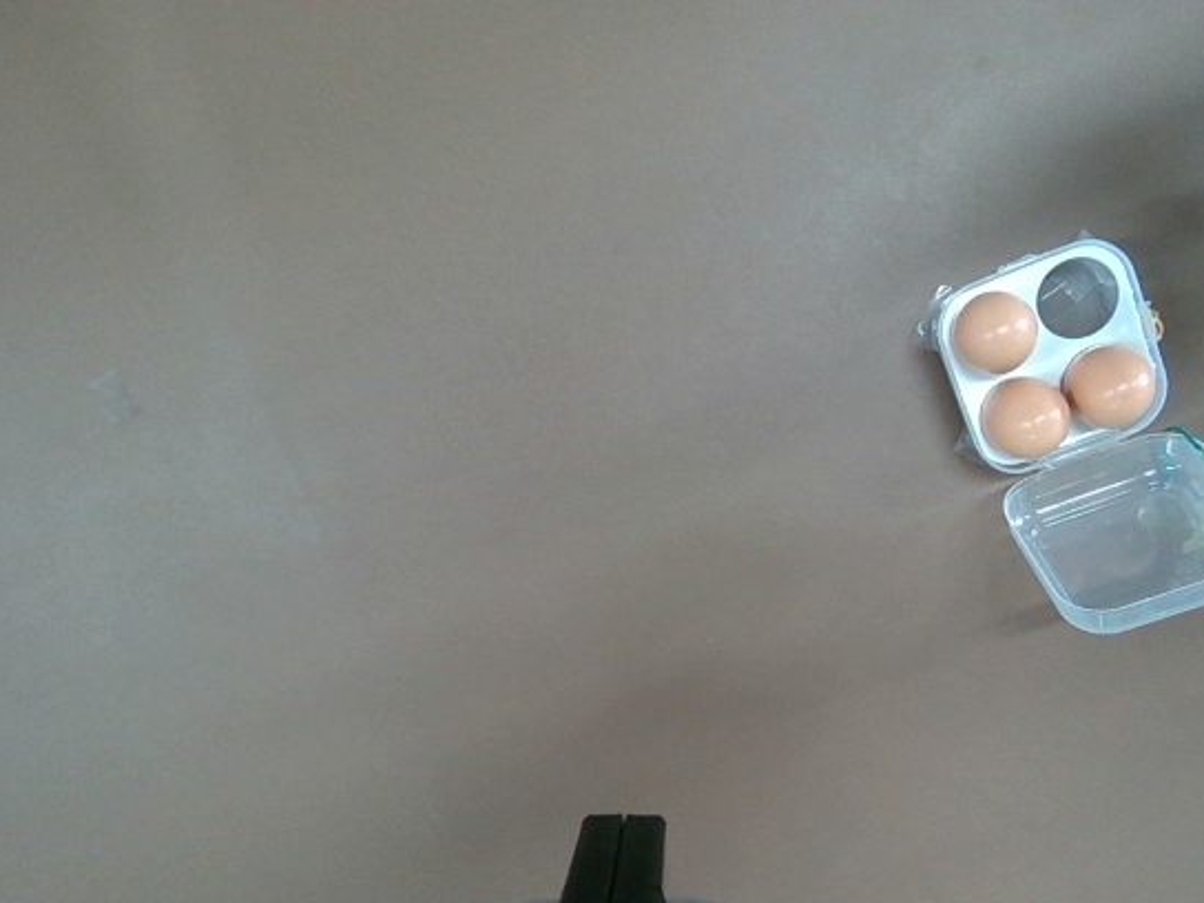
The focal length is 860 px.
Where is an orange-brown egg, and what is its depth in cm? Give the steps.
Location: (1109, 381)
Opposite edges: (1111, 346), (1111, 428)
Apparent size = 428 - 346 = 82 px
True size ≈ 4.1 cm
Depth = focal length * true size / apparent size = 860 * 4.1 / 82 = 43.0 cm
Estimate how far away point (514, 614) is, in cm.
53.1
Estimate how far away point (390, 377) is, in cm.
51.1
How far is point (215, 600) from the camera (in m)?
0.550
